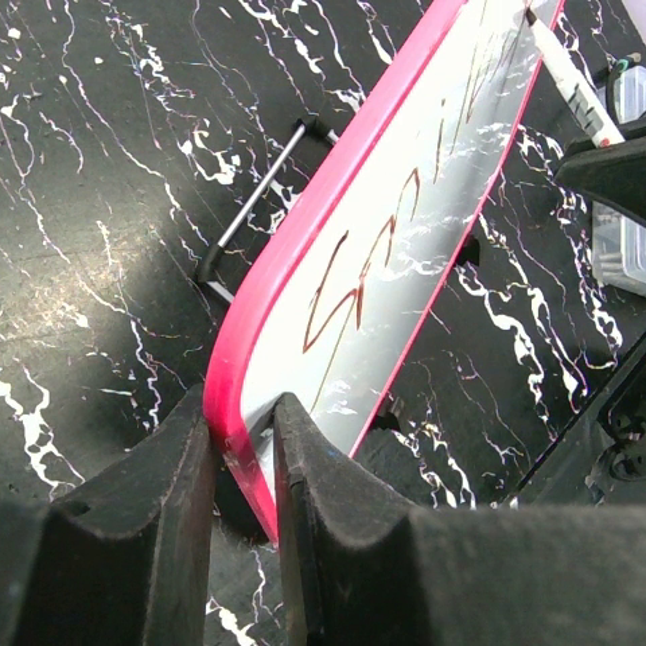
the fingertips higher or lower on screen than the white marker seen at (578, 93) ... Lower.
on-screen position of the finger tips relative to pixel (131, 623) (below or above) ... Above.
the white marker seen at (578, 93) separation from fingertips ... 21.1 cm.
